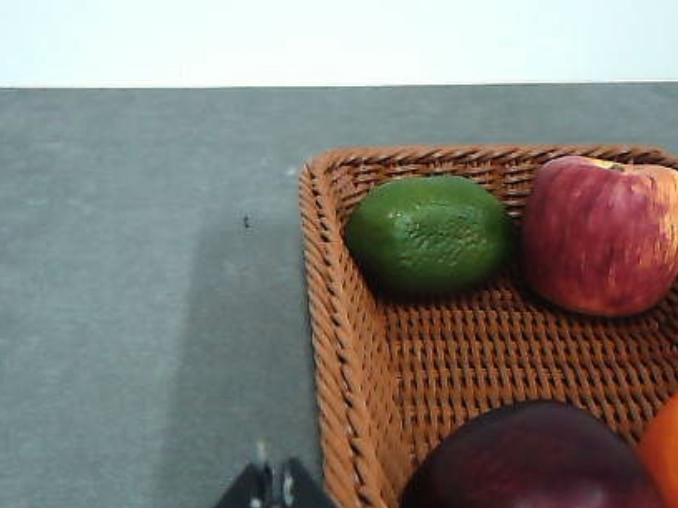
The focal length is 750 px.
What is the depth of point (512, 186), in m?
0.397
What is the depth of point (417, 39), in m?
0.695
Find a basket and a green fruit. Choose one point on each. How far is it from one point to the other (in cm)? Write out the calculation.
Basket: pixel (404, 371), depth ≈ 32.4 cm
Green fruit: pixel (422, 236), depth ≈ 34.0 cm
Gap in the image plane ≈ 6.0 cm
Depth gap = 34.0 - 32.4 = 1.6 cm
Total distance = √(gap in the image plane² + depth gap²) = √(6.0² + 1.6²) = 6.2 cm
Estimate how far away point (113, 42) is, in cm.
69.4
